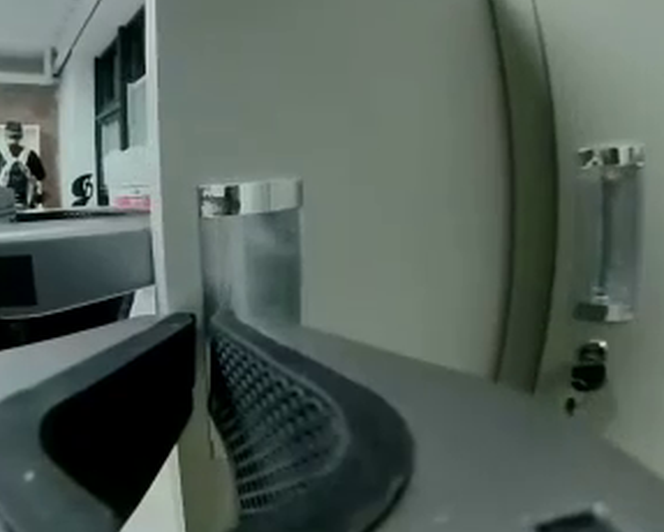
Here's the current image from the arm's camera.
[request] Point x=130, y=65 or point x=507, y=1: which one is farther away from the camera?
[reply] Point x=130, y=65.
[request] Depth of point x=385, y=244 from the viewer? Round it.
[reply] About 16 cm.
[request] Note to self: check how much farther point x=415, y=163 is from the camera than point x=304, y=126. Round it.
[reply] About 4 cm.
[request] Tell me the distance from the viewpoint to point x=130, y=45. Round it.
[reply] About 218 cm.
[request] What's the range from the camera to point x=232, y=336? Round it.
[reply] About 10 cm.
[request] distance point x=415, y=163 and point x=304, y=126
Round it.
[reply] About 6 cm.
